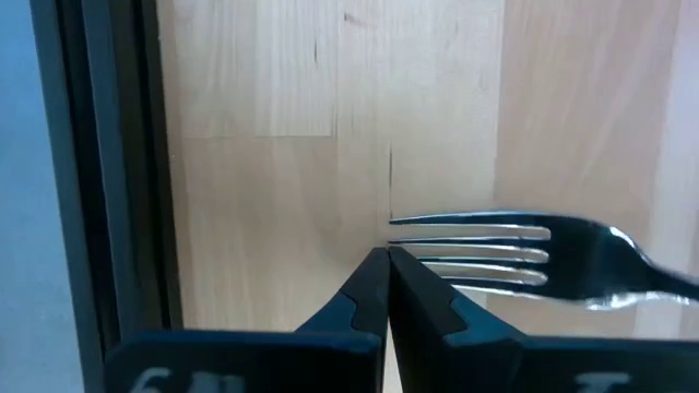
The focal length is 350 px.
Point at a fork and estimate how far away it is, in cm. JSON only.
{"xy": [601, 274], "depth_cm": 10.3}
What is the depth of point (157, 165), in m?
0.10
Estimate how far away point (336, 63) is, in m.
0.10
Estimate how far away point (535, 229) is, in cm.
10.4
